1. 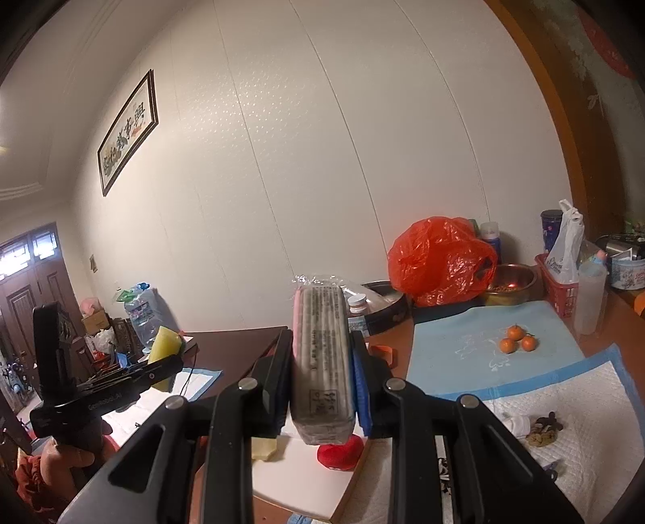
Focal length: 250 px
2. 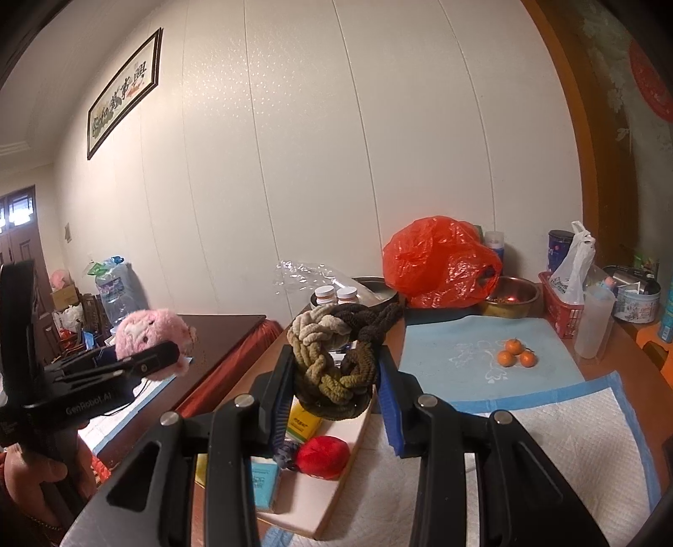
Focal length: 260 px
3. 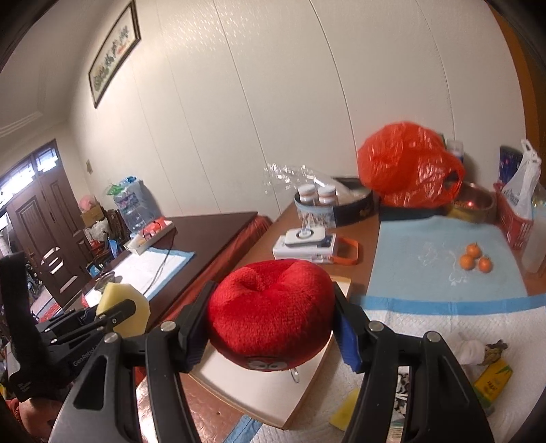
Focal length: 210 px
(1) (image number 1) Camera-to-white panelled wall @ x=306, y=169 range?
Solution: 86.6 centimeters.
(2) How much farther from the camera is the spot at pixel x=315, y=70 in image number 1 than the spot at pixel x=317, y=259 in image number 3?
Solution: 23.8 centimeters.
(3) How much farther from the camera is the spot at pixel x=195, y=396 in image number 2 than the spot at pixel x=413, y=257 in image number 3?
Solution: 22.3 centimeters.
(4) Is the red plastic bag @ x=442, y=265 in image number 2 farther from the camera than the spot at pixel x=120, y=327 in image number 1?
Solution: No.
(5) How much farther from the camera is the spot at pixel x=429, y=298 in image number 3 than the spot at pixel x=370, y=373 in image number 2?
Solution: 18.5 centimeters.
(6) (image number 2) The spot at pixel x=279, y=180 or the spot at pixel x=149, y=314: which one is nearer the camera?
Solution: The spot at pixel x=149, y=314.
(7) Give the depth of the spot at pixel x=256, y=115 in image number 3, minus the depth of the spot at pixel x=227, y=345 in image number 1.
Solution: -30.1 centimeters.
